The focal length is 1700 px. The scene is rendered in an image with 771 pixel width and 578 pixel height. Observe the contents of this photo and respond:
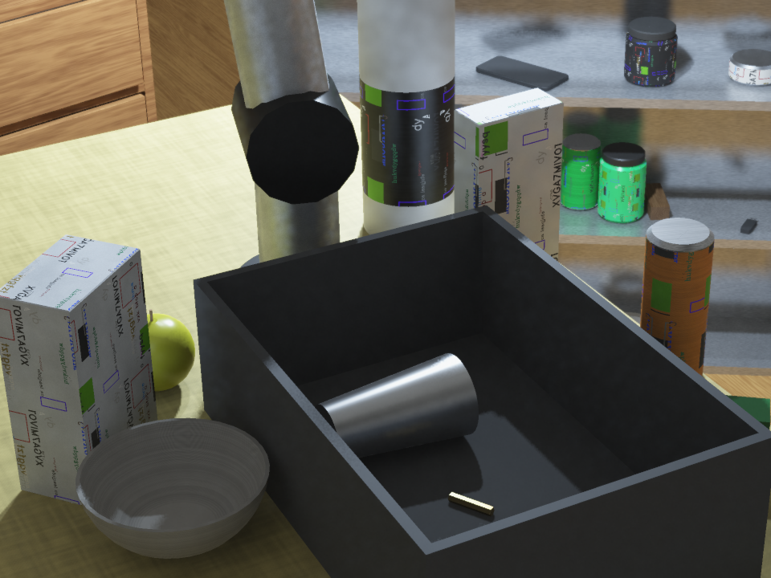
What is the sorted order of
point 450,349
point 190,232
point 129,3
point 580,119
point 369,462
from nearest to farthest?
point 369,462 → point 450,349 → point 190,232 → point 129,3 → point 580,119

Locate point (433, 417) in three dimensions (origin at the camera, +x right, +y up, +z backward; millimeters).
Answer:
(36, -97, -1276)

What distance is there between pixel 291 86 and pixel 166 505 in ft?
1.15

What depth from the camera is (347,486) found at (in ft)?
3.63

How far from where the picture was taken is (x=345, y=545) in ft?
3.73

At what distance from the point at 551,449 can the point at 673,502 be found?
220 mm

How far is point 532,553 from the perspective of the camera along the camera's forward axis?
105.4 centimetres

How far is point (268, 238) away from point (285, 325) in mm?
109

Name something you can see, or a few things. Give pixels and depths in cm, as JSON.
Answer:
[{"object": "bowl", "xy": [173, 486], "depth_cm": 126.3}]

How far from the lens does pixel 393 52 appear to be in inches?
59.44

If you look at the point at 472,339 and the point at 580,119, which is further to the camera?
the point at 580,119

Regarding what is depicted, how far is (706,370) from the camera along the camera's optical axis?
9.872 feet

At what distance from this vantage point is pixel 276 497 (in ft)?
4.10

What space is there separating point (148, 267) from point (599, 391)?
1.585 ft

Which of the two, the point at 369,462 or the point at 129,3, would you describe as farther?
the point at 129,3

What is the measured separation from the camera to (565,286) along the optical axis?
1303 mm

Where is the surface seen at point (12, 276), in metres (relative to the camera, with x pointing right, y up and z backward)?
(-0.343, 0.011, -1.565)

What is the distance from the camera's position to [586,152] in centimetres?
291.8
